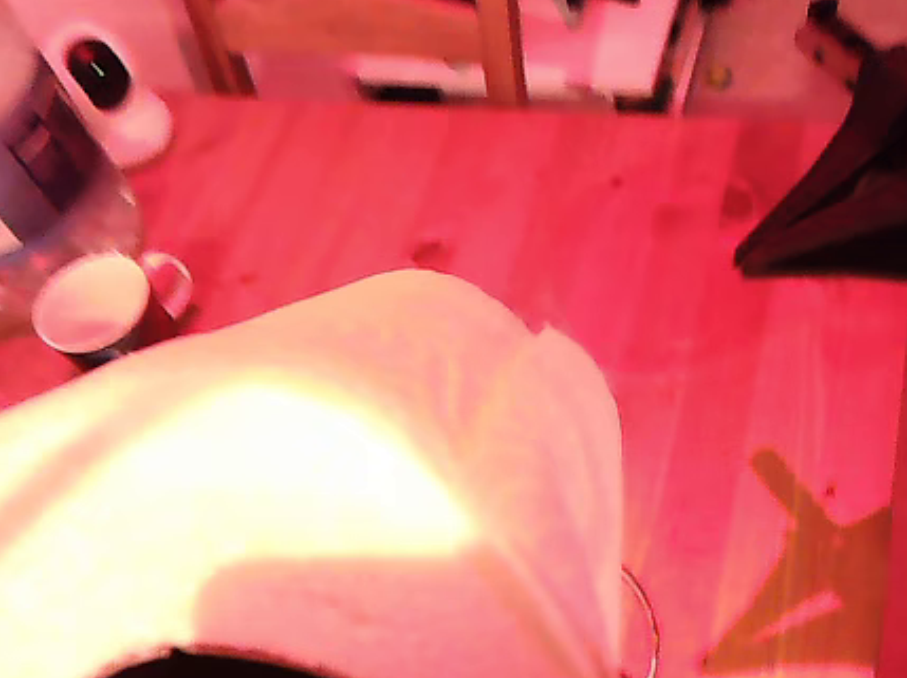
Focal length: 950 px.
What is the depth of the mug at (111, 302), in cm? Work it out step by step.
Actual span ≈ 11.8 cm
Edges: (36, 332), (189, 272)
Span in the image = √((189 - 36)² + (332 - 272)²) = 164 px
Distance from the camera = focal length × actual span / span in the image = 950 × 11.8 / 164 = 68.4 cm
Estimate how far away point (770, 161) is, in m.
0.715
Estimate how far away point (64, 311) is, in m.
0.682
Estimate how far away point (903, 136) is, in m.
0.328
